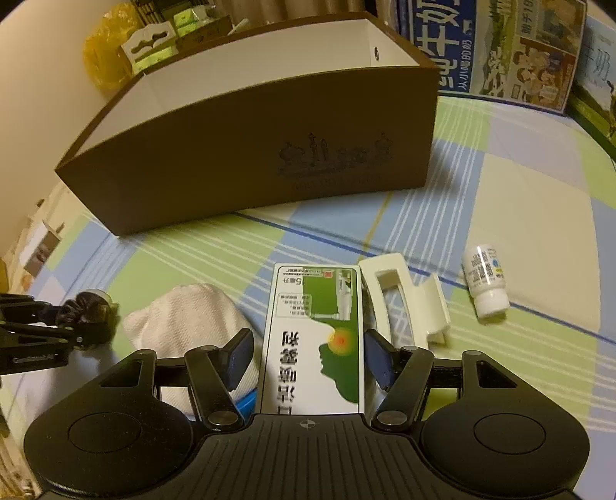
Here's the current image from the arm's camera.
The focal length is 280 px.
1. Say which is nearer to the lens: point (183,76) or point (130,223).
point (130,223)
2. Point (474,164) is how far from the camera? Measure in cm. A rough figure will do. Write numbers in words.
twenty-four centimetres
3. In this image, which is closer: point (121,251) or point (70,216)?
point (121,251)
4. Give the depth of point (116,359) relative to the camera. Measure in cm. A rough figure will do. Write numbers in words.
twenty centimetres
